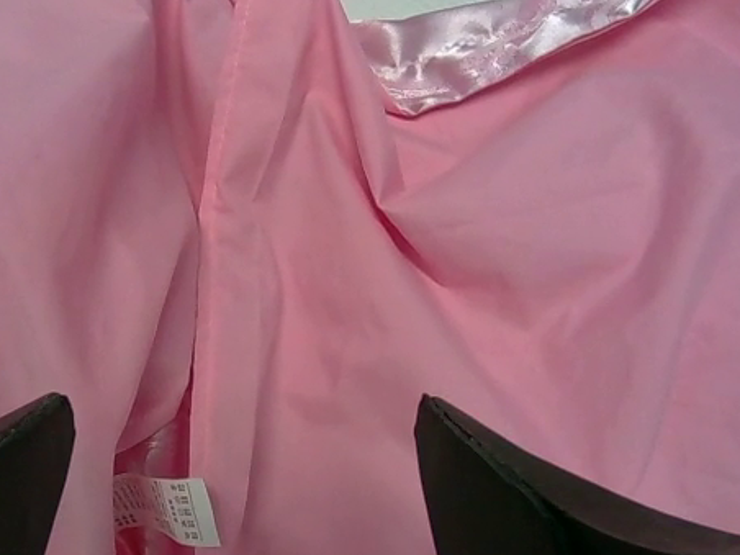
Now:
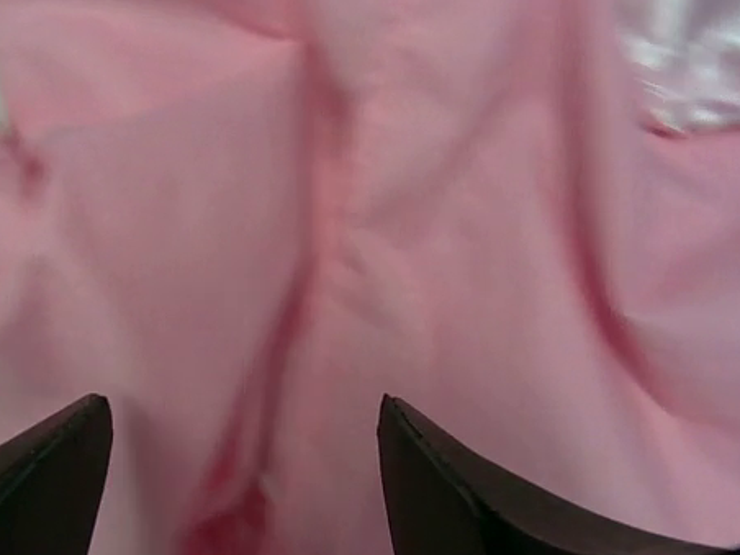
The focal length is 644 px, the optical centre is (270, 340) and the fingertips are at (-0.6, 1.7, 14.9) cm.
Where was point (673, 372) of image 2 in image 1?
[434, 252]
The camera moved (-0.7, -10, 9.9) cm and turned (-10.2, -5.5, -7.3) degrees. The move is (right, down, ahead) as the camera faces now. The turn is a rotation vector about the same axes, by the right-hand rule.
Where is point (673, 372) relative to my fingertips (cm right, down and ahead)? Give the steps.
Same point in image 1: (434, 252)
Lens distortion: small
Corrected for the turn = (434, 252) rotated by (10.2, 5.5, 7.3) degrees = (528, 154)
Disparity in y = 154 - 372 = -218 px
Pixels from centre = 154 - 340 = -186 px
Depth = (focal length × move down - pixels from centre × move ahead) / disparity = (644 × (-10) - (-186) × 9.9) / (-218) = (-6440 - (-1841.4)) / (-218) = -4598.6 / (-218) = 21.1 cm
Right of the camera ≈ 13.4 cm
Down from the camera ≈ 1.1 cm
Offset = (right, down, depth) - fingertips = (13.4, 1.1, 21.1) - (-0.6, 1.7, 14.9) = (14.0, -0.6, 6.2) cm
Between the fingers? no
